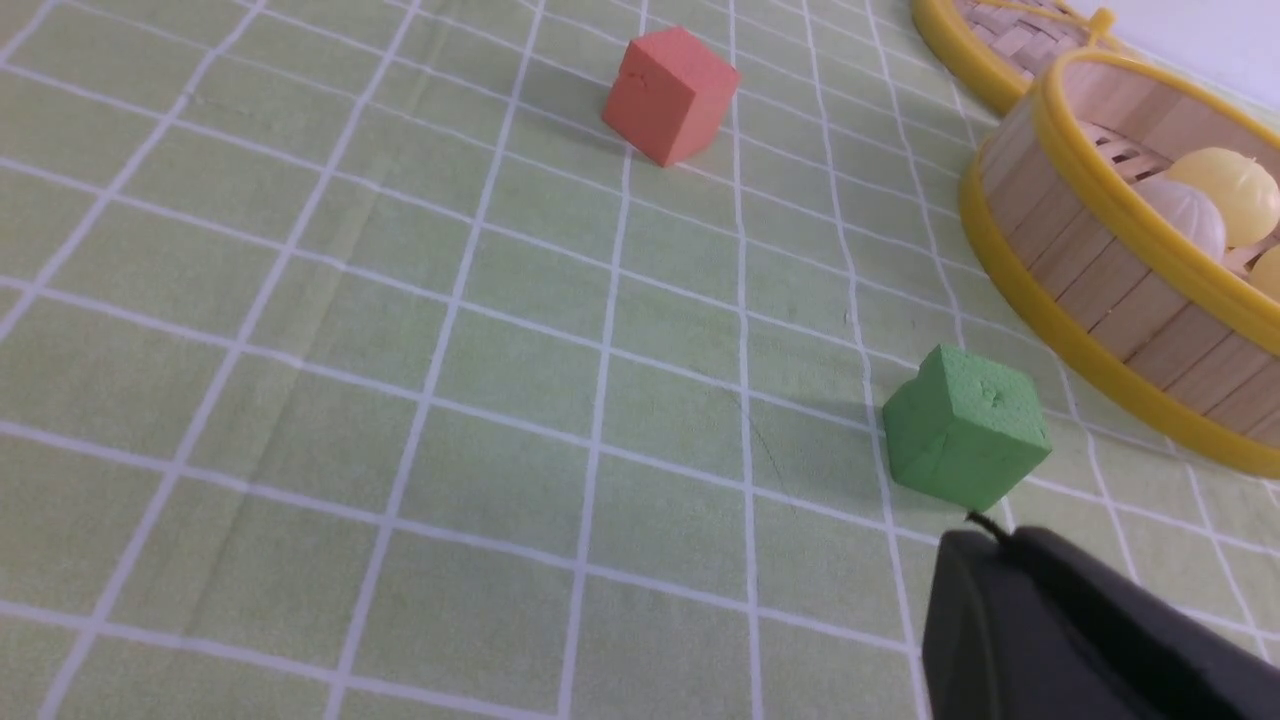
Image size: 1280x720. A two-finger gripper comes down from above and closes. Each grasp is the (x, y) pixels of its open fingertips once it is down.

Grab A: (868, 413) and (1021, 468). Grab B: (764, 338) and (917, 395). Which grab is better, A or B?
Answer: A

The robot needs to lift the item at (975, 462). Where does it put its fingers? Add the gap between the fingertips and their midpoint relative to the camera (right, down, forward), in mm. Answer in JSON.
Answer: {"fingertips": [[847, 385], [1038, 478]], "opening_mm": 71, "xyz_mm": [97, 20, 293]}

